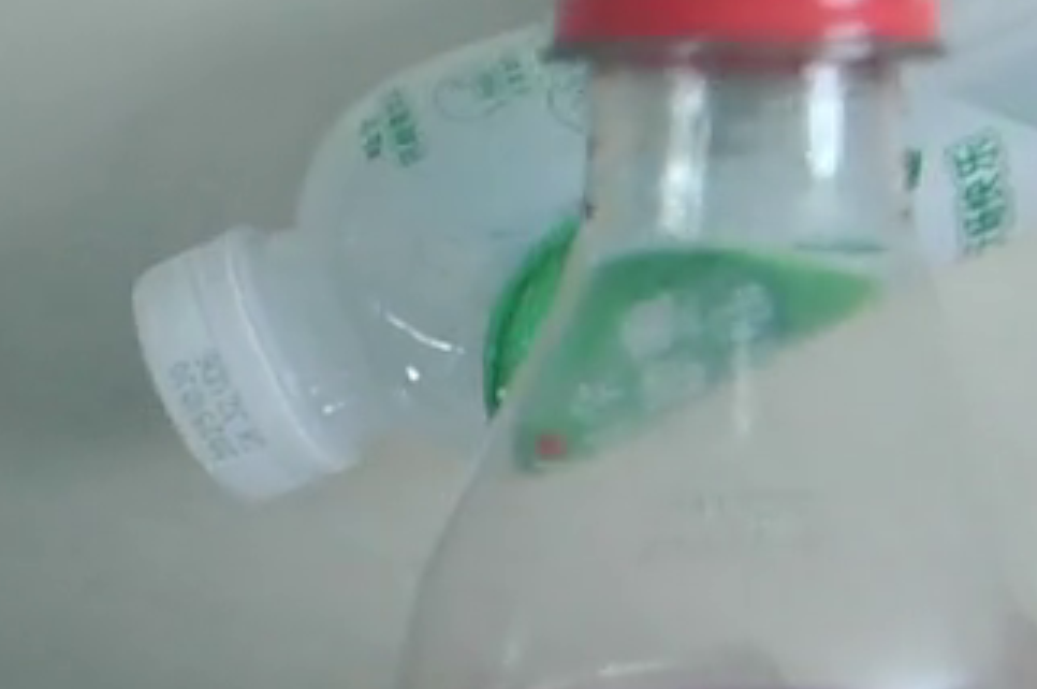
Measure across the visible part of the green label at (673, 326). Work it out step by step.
Actual size: about 1.2 cm
Edges: (636, 255), (708, 392)
Size in pixels = sqrt((708 - 636)^2 + (392 - 255)^2) = 155 px
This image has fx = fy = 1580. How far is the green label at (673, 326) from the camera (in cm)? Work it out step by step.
Depth = focal length * actual size / size in pixels = 1580 * 1.2 / 155 = 12.2 cm
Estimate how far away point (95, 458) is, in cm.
28.5
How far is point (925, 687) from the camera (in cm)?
11.0
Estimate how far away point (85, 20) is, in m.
0.281
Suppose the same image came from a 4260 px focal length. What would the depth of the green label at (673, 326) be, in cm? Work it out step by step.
Depth = focal length * actual size / size in pixels = 4260 * 1.2 / 155 = 33.0 cm
